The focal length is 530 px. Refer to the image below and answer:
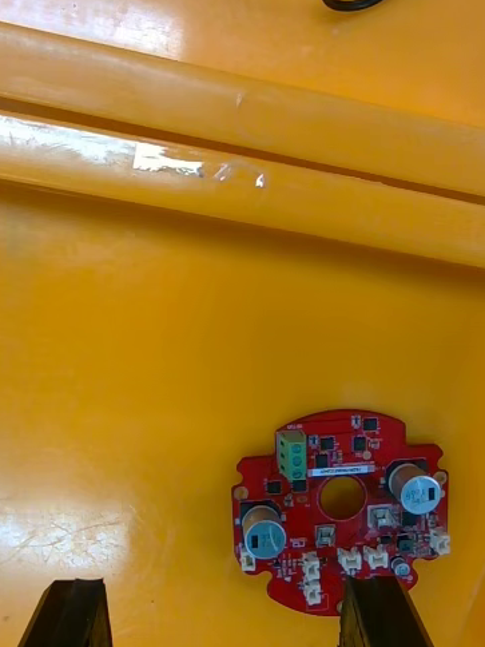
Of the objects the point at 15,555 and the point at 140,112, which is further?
the point at 15,555

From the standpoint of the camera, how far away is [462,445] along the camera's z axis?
0.731 ft

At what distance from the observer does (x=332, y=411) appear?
213mm

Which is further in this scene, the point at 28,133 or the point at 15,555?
the point at 15,555

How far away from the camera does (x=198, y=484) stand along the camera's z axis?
217 millimetres

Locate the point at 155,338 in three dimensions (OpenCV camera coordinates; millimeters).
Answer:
(-33, 6, 200)

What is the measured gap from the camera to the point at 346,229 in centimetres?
13.3

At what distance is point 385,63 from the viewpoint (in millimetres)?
183

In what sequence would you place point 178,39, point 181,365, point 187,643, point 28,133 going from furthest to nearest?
1. point 187,643
2. point 181,365
3. point 178,39
4. point 28,133

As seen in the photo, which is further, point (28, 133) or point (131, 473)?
point (131, 473)

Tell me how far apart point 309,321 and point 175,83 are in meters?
0.107

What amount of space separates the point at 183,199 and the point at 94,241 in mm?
74

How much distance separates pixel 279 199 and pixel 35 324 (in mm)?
113

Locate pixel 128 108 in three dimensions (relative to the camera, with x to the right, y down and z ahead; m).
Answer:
(-0.026, -0.049, 0.120)

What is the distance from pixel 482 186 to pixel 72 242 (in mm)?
133

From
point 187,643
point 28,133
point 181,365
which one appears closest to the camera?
point 28,133

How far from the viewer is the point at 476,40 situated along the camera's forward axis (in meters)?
0.184

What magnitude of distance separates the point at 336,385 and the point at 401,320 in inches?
1.42

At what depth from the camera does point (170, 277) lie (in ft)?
0.640

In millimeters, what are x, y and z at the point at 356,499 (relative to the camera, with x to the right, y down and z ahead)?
(48, 75, 221)

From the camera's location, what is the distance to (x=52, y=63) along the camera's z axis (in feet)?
0.384

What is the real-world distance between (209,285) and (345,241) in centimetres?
7.4

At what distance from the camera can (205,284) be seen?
0.197m
